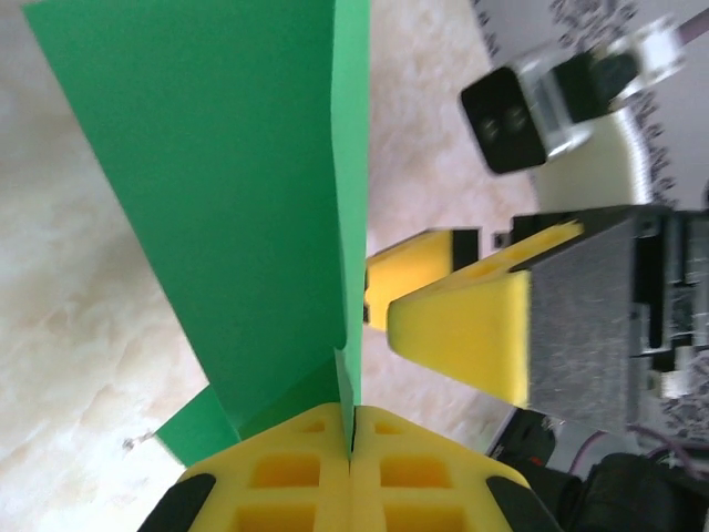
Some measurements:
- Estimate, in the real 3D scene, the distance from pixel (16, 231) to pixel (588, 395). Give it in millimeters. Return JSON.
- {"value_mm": 222}
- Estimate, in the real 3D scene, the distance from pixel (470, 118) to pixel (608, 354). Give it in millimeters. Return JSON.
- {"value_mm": 121}
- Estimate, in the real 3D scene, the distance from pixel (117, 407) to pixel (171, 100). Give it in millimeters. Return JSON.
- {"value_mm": 177}
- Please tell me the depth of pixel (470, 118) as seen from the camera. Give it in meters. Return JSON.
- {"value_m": 0.195}
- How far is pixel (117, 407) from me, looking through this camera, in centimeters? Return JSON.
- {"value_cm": 20.4}
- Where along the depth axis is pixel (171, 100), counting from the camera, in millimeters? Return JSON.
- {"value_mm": 75}
